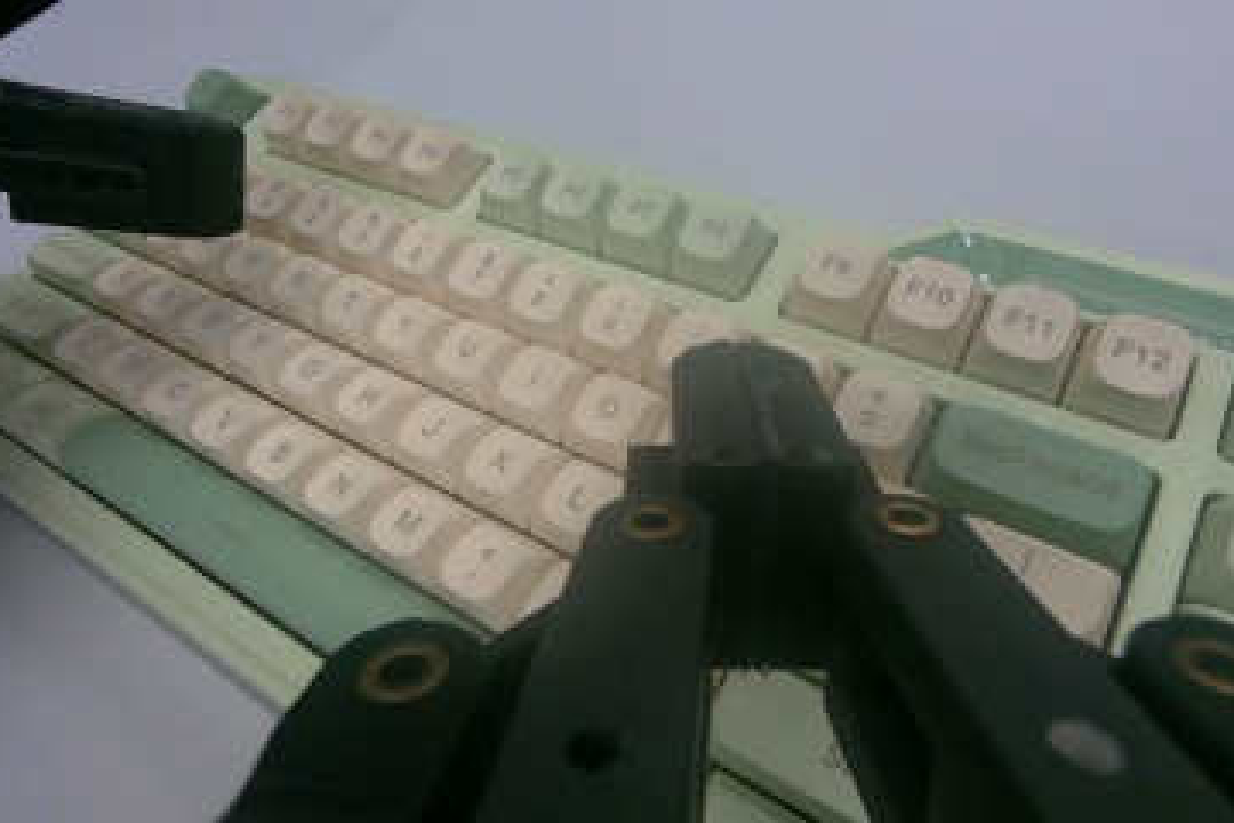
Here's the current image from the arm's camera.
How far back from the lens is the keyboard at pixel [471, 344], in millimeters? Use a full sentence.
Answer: In this image, the depth of the keyboard at pixel [471, 344] is roughly 163 millimeters.
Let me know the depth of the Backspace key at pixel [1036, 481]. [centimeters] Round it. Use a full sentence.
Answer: The camera is separated from the Backspace key at pixel [1036, 481] by 12 centimeters.
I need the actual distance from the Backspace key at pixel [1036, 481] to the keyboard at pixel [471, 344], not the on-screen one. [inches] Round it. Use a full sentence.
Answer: The actual distance between the Backspace key at pixel [1036, 481] and the keyboard at pixel [471, 344] is close to 5 inches.
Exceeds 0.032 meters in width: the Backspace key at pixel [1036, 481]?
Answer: Nope
